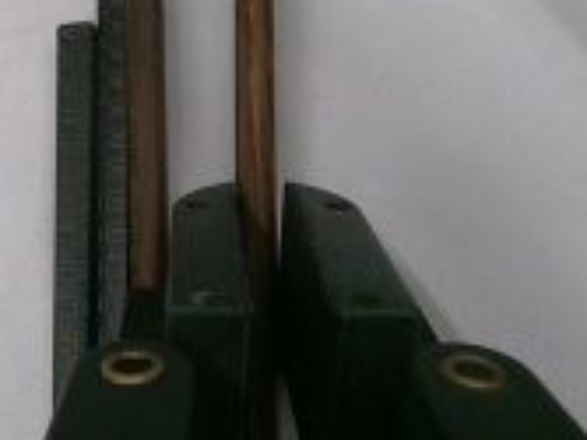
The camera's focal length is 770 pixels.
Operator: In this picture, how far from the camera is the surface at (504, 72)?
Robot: That's 12.9 cm.
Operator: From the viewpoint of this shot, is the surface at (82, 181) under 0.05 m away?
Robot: no
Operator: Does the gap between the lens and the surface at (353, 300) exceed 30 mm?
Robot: yes
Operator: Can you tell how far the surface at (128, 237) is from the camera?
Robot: Maybe 10.4 cm.
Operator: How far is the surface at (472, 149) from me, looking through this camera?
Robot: Roughly 12.4 cm from the viewpoint.
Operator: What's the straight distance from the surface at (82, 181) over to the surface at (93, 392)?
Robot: ~5.4 cm
